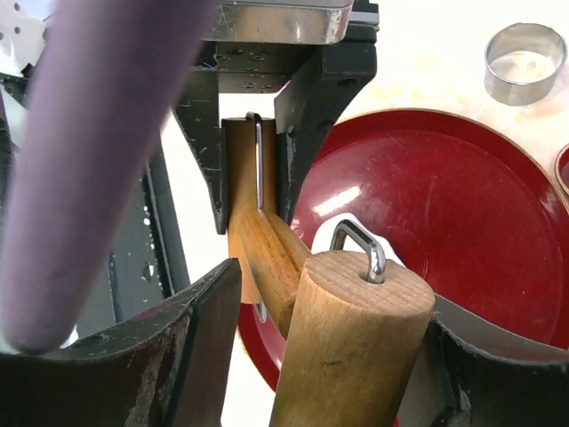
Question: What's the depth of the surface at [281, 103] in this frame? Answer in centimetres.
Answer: Depth: 19.8 cm.

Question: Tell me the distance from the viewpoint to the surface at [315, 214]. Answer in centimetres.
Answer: 39.4 cm or so.

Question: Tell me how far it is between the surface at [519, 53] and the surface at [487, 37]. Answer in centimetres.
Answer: ~4.0 cm

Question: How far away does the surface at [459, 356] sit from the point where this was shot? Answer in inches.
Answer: The surface at [459, 356] sits about 2.5 in away.

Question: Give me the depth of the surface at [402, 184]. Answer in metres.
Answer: Looks like 0.369 m.

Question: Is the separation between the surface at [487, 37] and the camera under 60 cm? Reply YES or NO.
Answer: YES

